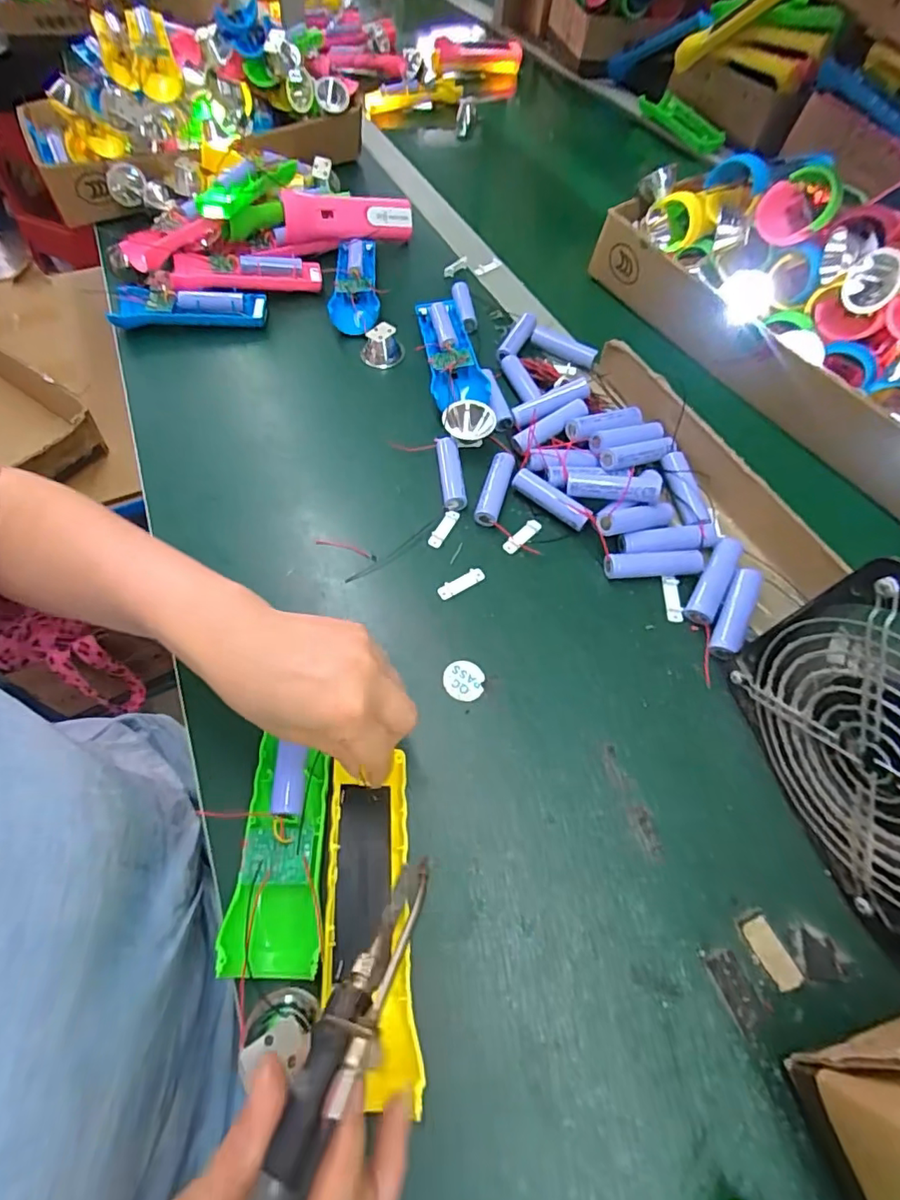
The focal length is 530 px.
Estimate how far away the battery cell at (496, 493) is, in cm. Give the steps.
Endpoints: (509, 452), (482, 526)
Real size: about 6.4 cm
Apparent size = sqrt((509 - 482)^2 + (526 - 452)^2) = 79 px
Depth = focal length * real size / apparent size = 530 * 6.4 / 79 = 42.9 cm
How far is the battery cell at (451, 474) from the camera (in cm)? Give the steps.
Endpoints: (446, 436), (456, 512)
Real size: about 6.4 cm
Apparent size = sqrt((456 - 446)^2 + (512 - 436)^2) = 77 px
Depth = focal length * real size / apparent size = 530 * 6.4 / 77 = 44.1 cm
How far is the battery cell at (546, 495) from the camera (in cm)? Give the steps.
Endpoints: (514, 476), (587, 524)
Real size: about 6.9 cm
Apparent size = sqrt((587 - 514)^2 + (524 - 476)^2) = 87 px
Depth = focal length * real size / apparent size = 530 * 6.9 / 87 = 42.0 cm
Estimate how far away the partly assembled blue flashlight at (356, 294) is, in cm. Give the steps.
Endpoints: (353, 239), (353, 338)
Real size: about 10.7 cm
Apparent size = 338 - 239 = 99 px
Depth = focal length * real size / apparent size = 530 * 10.7 / 99 = 57.3 cm
